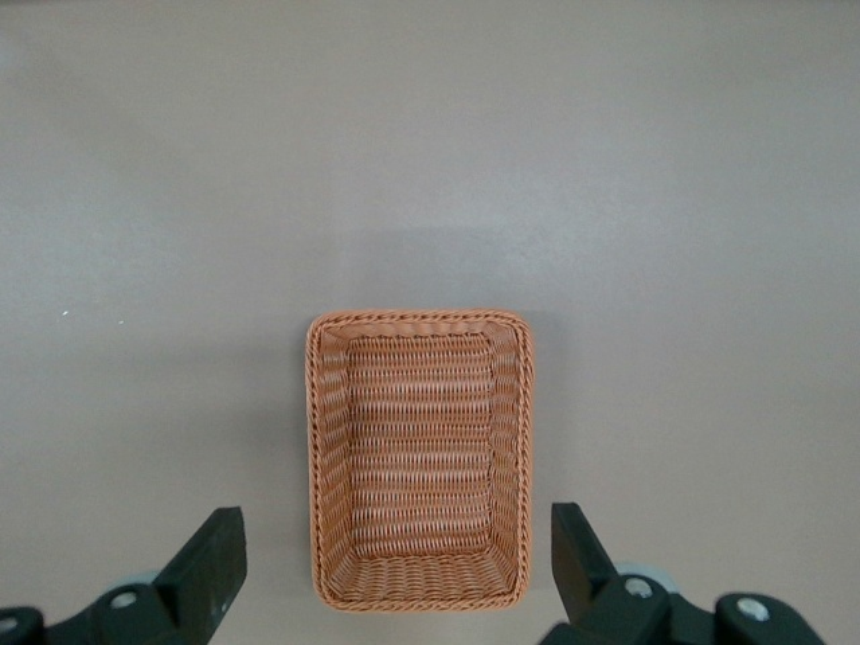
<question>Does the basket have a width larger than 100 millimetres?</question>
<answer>Yes</answer>
